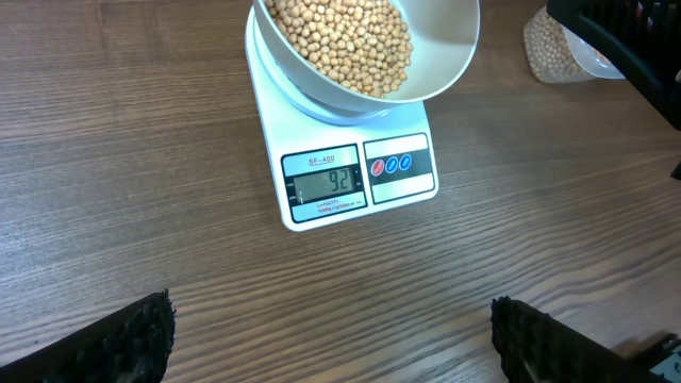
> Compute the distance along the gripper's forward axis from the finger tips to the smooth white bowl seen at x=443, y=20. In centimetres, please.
Looks like 24.0 centimetres.
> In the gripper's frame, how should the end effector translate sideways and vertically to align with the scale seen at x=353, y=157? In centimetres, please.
The gripper should go 1.0 centimetres right and 3.1 centimetres down.
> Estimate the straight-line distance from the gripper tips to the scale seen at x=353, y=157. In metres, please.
The scale seen at x=353, y=157 is 0.208 metres away.
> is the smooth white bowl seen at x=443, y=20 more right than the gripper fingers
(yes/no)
yes
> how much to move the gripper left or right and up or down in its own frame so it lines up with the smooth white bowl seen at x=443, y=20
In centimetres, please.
It's 8.2 centimetres right and 7.5 centimetres up.
